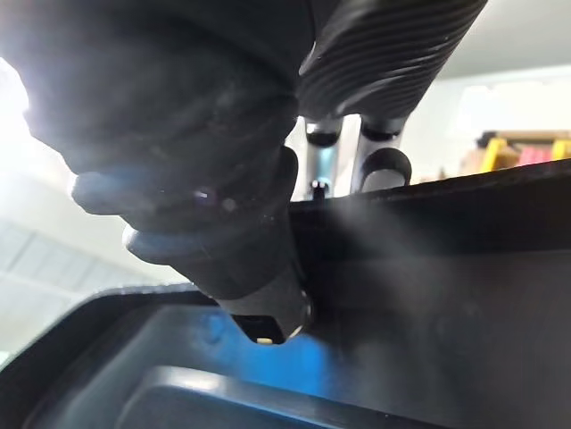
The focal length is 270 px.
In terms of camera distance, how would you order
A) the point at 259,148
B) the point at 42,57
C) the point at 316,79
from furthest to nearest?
the point at 316,79 > the point at 259,148 > the point at 42,57

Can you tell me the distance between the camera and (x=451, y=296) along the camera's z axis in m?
0.13

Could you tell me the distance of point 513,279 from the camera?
0.11 meters

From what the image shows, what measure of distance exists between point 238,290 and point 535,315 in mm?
106

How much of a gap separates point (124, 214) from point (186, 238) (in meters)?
0.02

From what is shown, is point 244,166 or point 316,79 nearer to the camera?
point 244,166

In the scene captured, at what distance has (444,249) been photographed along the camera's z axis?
5.46 inches

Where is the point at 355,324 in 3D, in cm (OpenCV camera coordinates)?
(4.3, 5.6, 15.1)

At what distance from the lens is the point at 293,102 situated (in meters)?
0.06

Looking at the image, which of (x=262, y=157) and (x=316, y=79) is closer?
(x=262, y=157)

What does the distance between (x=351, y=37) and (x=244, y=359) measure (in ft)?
0.50

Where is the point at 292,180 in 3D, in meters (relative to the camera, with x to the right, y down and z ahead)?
(0.004, -0.013, 0.078)

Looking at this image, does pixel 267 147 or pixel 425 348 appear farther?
pixel 425 348

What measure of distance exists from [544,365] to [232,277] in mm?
112

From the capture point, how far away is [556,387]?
0.12 metres

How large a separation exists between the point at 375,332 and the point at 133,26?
154mm

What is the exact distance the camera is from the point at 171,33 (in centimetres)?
4.4

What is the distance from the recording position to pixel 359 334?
147mm

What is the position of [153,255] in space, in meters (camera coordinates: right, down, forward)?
(-0.036, 0.009, 0.077)

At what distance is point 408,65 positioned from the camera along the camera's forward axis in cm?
9.8

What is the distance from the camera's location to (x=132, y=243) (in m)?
0.08

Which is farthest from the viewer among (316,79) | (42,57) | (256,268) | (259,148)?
(316,79)
